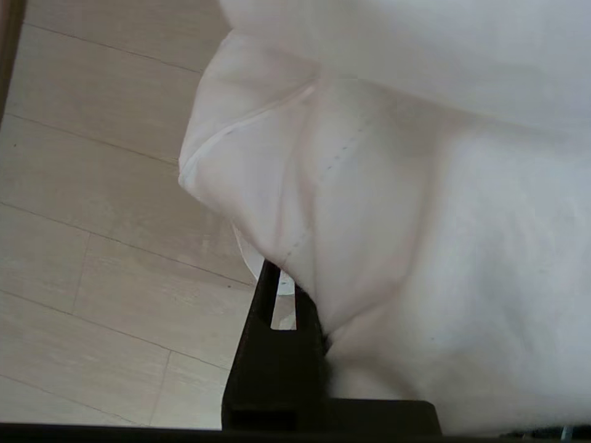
depth at pixel column 207, row 280 = 34.2 inches.
depth at pixel column 103, row 158 = 34.8 inches.
pixel column 181, row 64 depth estimate = 33.7 inches.
line length pixel column 103, row 158 to pixel column 164, row 208 = 7.1 inches.
sensor-to-pixel column 213, row 250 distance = 34.0 inches.
point-to-point distance pixel column 207, row 280–pixel column 36, row 26 = 26.8 inches.
